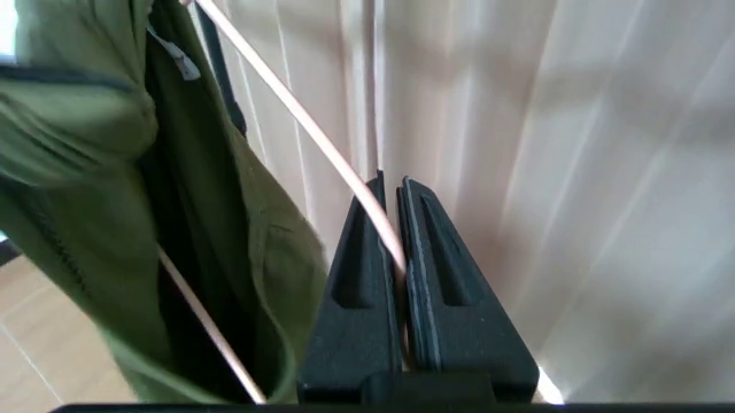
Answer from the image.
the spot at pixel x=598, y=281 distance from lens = 72 cm
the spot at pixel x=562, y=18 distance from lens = 46 cm
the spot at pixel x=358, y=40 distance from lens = 61 cm
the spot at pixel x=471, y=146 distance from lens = 64 cm
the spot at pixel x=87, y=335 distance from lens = 118 cm
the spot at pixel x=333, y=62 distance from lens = 67 cm
